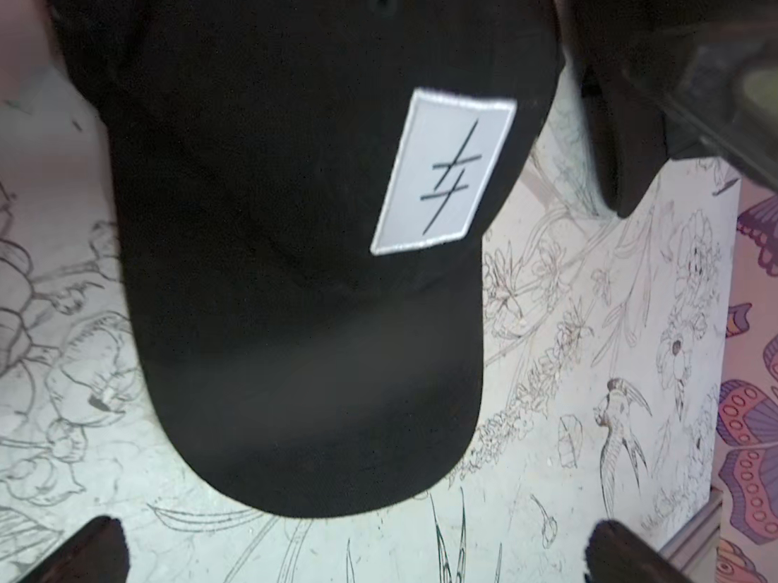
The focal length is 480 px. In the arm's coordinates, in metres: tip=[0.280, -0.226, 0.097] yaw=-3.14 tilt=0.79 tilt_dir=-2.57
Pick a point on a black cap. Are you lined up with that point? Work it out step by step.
Black cap: pixel (313, 61)
Where the gripper would land if lowered vertically: (197, 422)
Error right in the picture ≈ 0.008 m
Error up in the picture ≈ 0.096 m
Picture right, in the arm's axes = (cos(yaw), sin(yaw)) = (cos(-3.14), sin(-3.14)) = (-1.000, -0.002)
Picture up, in the arm's axes = (-sin(yaw), cos(yaw)) = (0.002, -1.000)
Move = error right × picture right + error up × picture up = 0.008 × (-1.000, -0.002) + 0.096 × (0.002, -1.000) = (-0.008, -0.096) m
New position = tip + move = (0.280, -0.226) + (-0.008, -0.096) = (0.272, -0.322) m
Distance to move = √((-0.008)² + (-0.096)²) = 0.096 m
Lined up (within 0.02 m)? 0.096 ≥ 0.02, so no
